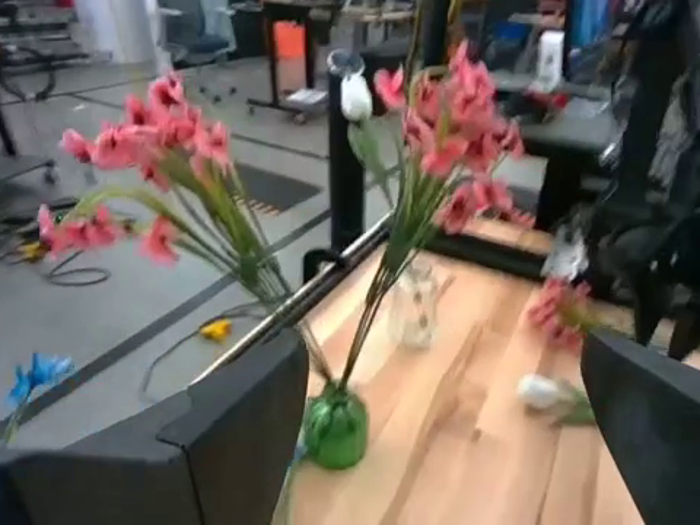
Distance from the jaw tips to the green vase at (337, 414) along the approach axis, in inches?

11.0

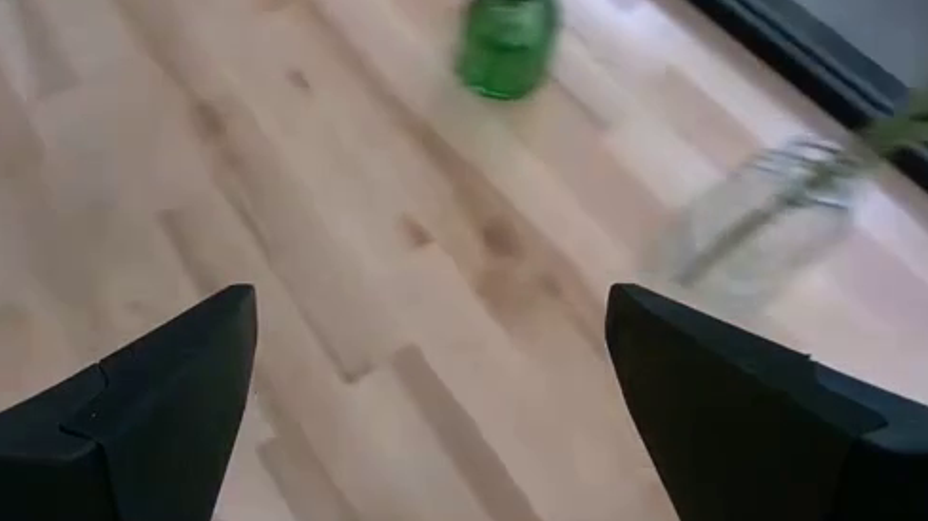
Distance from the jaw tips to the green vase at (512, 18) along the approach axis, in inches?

11.8

